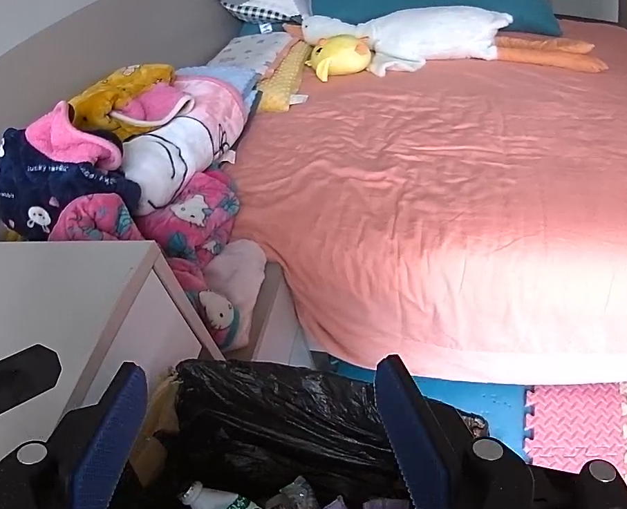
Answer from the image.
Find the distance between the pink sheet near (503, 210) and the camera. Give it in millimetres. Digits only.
766
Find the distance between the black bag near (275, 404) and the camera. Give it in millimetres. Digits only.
393
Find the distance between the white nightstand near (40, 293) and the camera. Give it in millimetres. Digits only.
393
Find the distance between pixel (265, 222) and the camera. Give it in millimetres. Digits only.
831
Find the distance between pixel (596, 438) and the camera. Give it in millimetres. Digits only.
802
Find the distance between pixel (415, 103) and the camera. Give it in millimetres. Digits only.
1103
